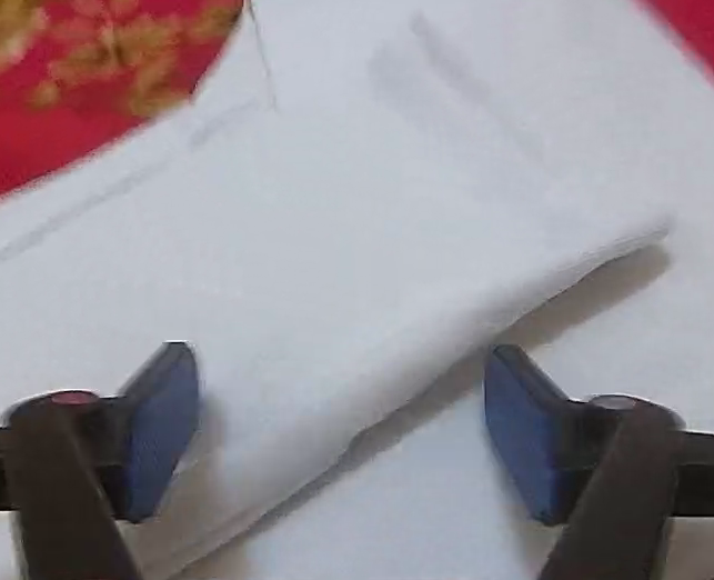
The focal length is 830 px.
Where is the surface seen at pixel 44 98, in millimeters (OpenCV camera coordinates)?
(-111, -65, 273)

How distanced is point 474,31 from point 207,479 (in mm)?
146

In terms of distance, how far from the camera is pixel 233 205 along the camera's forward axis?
215mm

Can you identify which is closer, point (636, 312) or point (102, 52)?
point (636, 312)

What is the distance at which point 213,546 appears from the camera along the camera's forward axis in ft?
0.513

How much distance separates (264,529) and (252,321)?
47mm

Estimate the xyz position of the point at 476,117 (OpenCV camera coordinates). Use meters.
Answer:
(0.031, -0.044, 0.210)

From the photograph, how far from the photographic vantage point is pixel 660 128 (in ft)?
0.686

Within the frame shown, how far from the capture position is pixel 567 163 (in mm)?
199

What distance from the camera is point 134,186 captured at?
22.6 centimetres

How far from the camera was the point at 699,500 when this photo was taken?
0.092m

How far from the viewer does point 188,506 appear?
156 mm

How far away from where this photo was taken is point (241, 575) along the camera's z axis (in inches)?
6.04

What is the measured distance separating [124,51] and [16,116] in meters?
0.047

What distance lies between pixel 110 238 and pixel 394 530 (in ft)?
0.361

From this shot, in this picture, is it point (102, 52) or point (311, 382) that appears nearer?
point (311, 382)

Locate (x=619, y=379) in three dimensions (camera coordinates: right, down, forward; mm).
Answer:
(55, 20, 167)

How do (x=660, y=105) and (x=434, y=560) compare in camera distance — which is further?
(x=660, y=105)

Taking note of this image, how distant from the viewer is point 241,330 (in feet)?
0.593

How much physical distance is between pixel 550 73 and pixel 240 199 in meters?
0.091

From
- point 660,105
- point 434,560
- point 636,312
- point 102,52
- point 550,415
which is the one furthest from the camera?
point 102,52

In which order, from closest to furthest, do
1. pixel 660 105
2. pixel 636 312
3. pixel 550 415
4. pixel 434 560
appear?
pixel 550 415 < pixel 434 560 < pixel 636 312 < pixel 660 105
